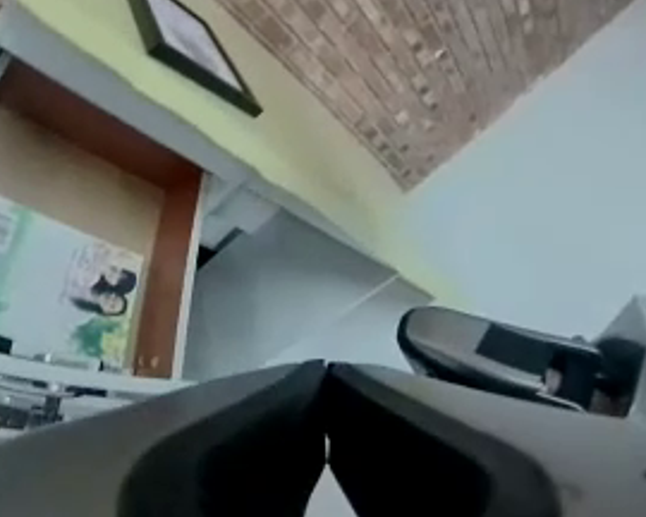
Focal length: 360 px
Judging by depth only, is the spot at (501, 357) nearer to the viewer than the spot at (517, 87)? Answer in JSON.
Answer:
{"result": true}
Looking at this photo, what's the depth of the spot at (290, 125) in cm? Answer in JSON.
Answer:
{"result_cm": 52.1}
depth from camera for the spot at (632, 154)
[cm] Answer in JSON.
Answer:
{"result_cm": 108.0}
Which one is less deep in the scene, the spot at (116, 17) or the spot at (77, 84)? Answer in JSON.
Answer:
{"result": "spot at (116, 17)"}
How far apart are the spot at (632, 154) and the spot at (549, 175) in real space, point to point in cm? Answer in JSON.
Answer:
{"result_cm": 33.8}
Compute the norm of the vector from the spot at (116, 17) to the spot at (501, 357). [cm] Answer in JSON.
Answer:
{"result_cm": 37.0}
Please report the distance between the lens and the spot at (549, 175). [cm] Answer in JSON.
Answer:
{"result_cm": 125.5}
The spot at (290, 125) to the spot at (517, 87), how far in cm? Answer in JSON.
Answer:
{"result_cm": 127.2}
